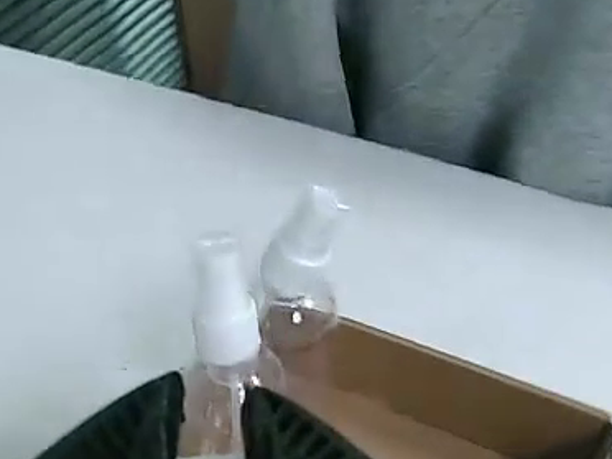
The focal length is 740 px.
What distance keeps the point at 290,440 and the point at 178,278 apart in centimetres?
29.2

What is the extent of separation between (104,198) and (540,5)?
258mm

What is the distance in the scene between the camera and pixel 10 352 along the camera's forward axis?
0.367 meters

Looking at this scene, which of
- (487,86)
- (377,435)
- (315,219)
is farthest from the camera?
(487,86)

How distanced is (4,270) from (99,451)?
32.6 cm

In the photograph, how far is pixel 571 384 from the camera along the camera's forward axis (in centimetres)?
35.5

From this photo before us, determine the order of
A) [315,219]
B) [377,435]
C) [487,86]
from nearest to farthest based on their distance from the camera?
[315,219] → [377,435] → [487,86]

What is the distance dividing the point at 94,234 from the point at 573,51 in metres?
0.274

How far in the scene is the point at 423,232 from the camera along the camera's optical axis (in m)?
0.419

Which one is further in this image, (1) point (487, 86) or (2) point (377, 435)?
(1) point (487, 86)

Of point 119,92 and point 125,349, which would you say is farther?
point 119,92

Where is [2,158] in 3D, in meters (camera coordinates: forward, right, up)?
(0.463, -0.192, 0.045)

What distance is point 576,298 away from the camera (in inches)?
15.25

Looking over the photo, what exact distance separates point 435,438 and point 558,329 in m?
0.091

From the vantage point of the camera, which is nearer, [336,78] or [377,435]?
[377,435]

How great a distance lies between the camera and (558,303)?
386 millimetres

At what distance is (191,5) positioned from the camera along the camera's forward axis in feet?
3.468

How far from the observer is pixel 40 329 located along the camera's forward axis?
377 millimetres

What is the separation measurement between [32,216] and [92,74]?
0.133 m

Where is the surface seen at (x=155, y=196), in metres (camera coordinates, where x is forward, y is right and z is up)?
(0.440, -0.090, 0.020)

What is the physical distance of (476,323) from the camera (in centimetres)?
37.8

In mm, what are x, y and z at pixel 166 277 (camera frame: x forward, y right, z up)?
(399, -76, -26)

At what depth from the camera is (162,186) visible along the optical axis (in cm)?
44.5
